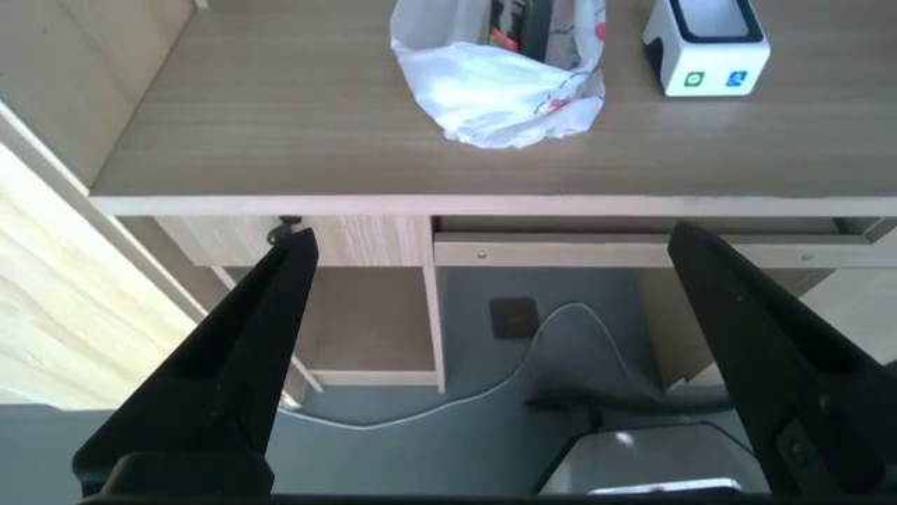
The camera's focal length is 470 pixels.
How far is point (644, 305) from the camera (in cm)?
113.1
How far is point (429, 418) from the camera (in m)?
0.995
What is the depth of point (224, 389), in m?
0.082
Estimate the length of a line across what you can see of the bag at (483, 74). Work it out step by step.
Actual size ~ 20.2 cm
Edge pixels: (404, 74), (600, 74)
Size in the image = 600 - 404 = 196 px
